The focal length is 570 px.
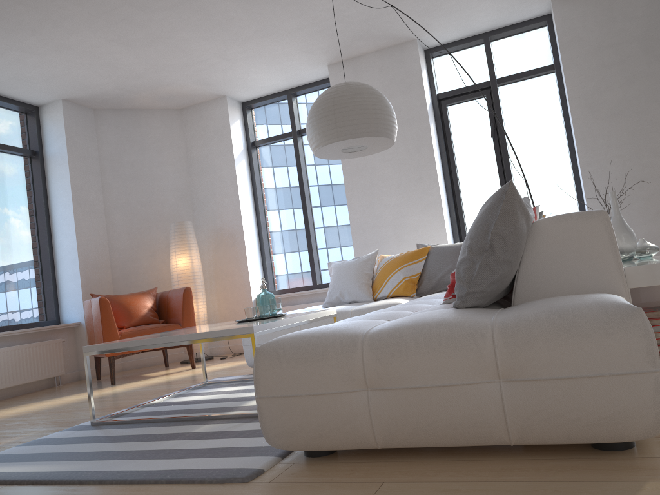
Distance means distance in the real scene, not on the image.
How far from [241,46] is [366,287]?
2648 mm

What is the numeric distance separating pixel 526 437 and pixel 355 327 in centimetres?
64

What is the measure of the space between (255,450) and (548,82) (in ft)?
16.7

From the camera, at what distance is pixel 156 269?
21.7 feet

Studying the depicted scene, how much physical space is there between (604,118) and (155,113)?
192 inches

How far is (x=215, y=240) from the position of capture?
6733 mm

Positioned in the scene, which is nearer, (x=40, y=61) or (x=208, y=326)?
(x=208, y=326)

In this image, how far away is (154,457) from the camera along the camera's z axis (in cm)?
223

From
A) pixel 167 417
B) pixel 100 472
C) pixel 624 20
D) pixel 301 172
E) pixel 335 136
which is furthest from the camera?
pixel 301 172

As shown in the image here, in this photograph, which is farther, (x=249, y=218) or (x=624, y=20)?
(x=249, y=218)

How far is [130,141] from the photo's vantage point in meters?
6.68

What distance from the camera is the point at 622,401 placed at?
1538mm

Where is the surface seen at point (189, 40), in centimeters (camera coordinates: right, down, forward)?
(-129, -189, 523)

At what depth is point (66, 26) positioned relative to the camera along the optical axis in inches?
184

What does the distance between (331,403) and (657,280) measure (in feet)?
4.19

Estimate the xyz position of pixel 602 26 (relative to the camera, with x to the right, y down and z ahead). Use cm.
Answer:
(249, -202, 522)

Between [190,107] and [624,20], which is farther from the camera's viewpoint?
[190,107]

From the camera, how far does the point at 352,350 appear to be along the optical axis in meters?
1.85

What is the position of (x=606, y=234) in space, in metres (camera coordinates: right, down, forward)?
(0.98, -0.04, 2.03)

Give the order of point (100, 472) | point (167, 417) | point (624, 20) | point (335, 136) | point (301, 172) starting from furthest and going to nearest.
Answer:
point (301, 172), point (624, 20), point (335, 136), point (167, 417), point (100, 472)

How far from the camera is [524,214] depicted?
202 centimetres

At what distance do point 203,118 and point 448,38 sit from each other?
2.95 metres

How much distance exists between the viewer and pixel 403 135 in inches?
232
